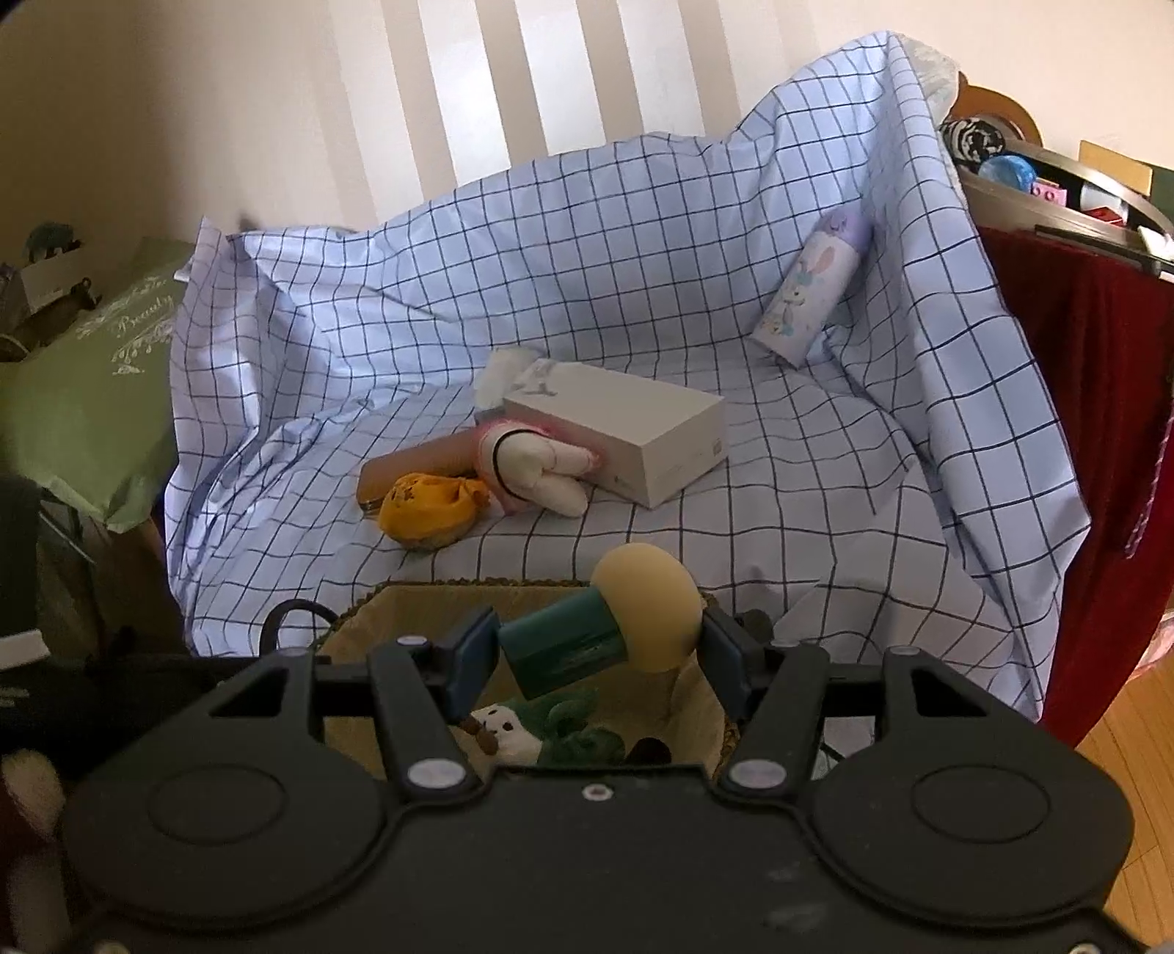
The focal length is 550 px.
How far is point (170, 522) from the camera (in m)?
0.45
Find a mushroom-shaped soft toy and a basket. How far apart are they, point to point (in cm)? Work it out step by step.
Mushroom-shaped soft toy: at (610, 624), depth ≈ 12.2 cm
Basket: at (367, 610), depth ≈ 33.3 cm
Offset in the image plane ≈ 16.5 cm
Depth offset = 33.3 − 12.2 = 21.1 cm
Straight-line distance = √(offset in the image plane² + depth offset²) = √(16.5² + 21.1²) = 26.8 cm
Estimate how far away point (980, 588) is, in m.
0.27
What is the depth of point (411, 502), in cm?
37.1
